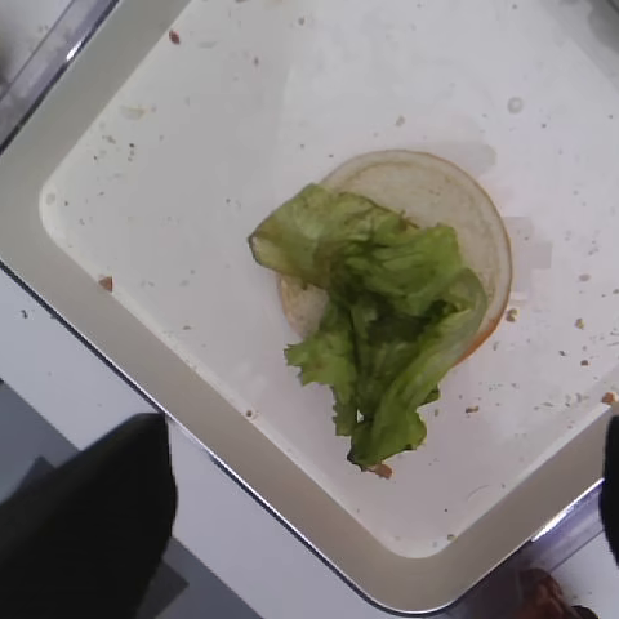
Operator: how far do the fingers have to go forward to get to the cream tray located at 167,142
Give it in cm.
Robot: About 16.2 cm, forward only.
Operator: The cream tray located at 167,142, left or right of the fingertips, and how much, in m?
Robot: That's 0.089 m left.
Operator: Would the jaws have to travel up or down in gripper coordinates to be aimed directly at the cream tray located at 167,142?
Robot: It's up.
